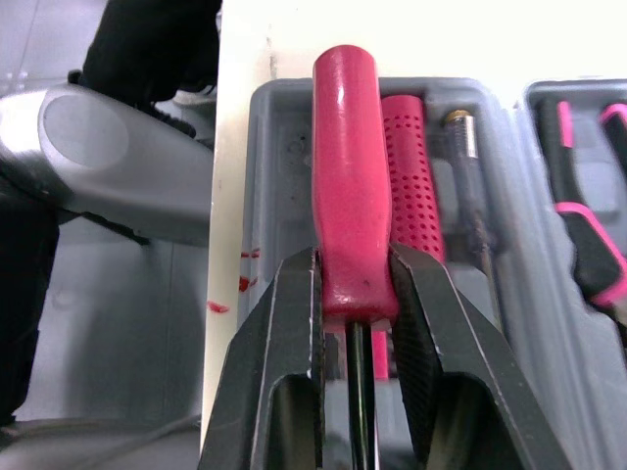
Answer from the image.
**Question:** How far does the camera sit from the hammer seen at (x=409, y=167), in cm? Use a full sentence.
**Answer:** From the viewpoint of this photo, the hammer seen at (x=409, y=167) is 16.7 cm away.

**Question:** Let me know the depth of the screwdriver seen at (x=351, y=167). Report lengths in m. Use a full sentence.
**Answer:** In this image, the depth of the screwdriver seen at (x=351, y=167) is roughly 0.092 m.

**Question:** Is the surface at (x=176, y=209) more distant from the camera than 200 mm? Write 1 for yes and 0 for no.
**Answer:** 1

